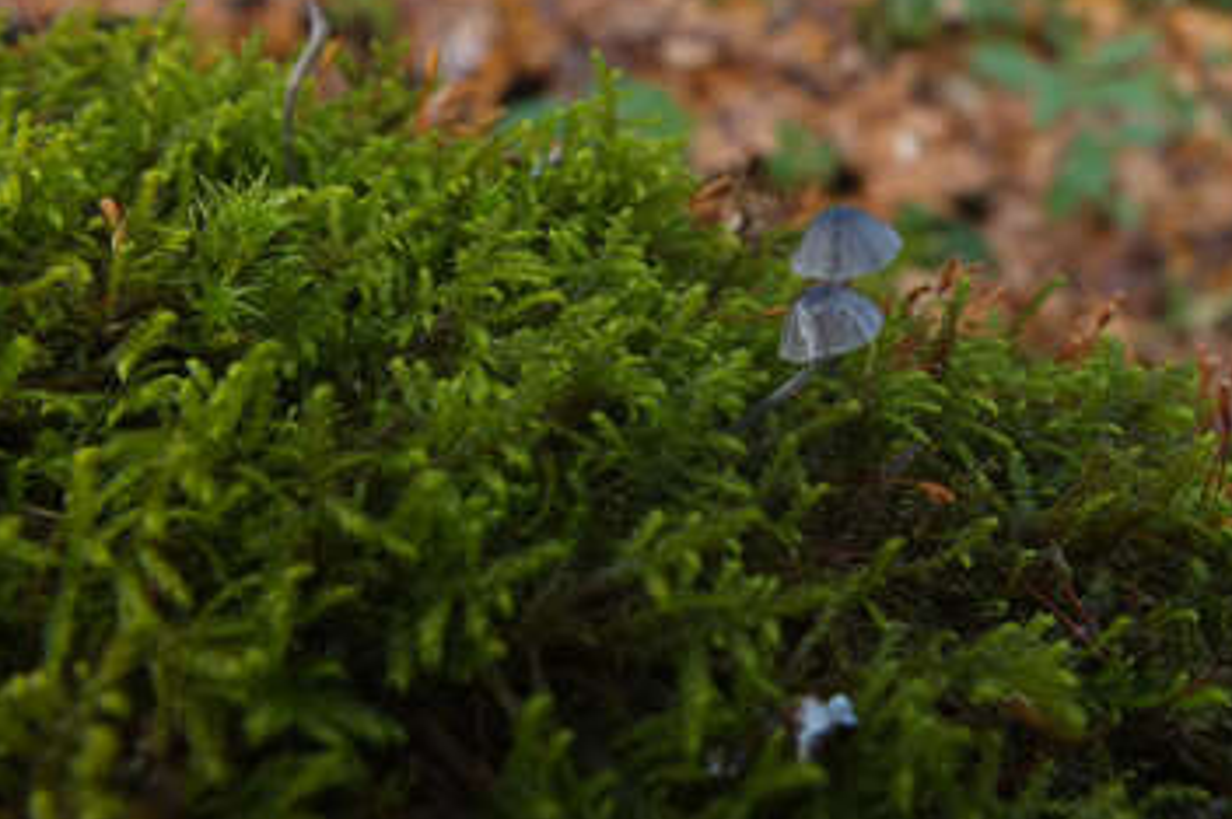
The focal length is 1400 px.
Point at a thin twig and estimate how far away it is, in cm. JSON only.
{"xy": [295, 85], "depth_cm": 13.3}
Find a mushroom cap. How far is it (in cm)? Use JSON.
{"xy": [845, 246], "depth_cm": 12.5}
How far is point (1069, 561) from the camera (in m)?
0.127
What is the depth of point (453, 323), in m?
0.129
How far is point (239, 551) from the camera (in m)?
0.109
